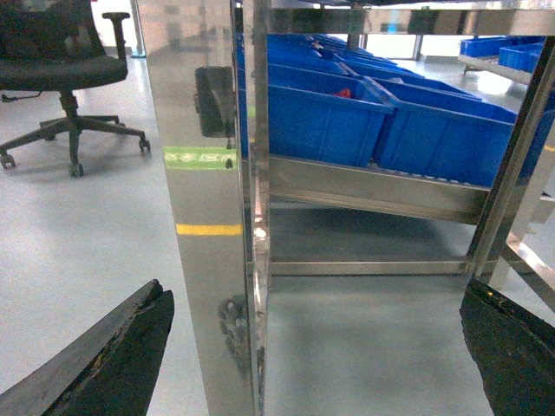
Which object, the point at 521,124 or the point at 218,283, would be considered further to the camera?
the point at 521,124

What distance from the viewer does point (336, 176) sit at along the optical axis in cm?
83.1

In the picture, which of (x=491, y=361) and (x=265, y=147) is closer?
(x=491, y=361)

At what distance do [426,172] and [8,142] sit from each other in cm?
172.9

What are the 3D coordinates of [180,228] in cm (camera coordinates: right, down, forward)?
(-5.3, 0.7, 17.4)

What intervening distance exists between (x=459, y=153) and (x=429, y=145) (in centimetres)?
8.6

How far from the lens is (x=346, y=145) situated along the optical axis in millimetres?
850

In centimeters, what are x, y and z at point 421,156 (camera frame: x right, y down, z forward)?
(34.3, -15.0, 87.8)

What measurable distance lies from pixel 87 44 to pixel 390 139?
1595mm

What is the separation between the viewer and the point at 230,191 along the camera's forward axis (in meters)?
0.165

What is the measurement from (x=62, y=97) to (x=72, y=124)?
12.3 cm

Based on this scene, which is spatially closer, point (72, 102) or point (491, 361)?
point (491, 361)

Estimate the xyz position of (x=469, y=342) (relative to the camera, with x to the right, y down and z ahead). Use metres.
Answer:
(0.051, 0.035, 0.096)

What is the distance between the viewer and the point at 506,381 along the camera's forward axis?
82 mm

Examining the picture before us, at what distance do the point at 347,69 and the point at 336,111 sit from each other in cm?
59.6

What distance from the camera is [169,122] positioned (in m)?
0.149

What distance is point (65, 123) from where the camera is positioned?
5.258ft

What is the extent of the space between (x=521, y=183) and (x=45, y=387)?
87.5 cm

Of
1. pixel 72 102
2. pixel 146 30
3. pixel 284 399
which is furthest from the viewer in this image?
pixel 72 102

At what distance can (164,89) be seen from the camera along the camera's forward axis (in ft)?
0.473

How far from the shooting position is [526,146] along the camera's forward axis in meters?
0.728

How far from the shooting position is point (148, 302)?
8.7 cm

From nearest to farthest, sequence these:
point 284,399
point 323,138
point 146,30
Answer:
point 146,30
point 284,399
point 323,138
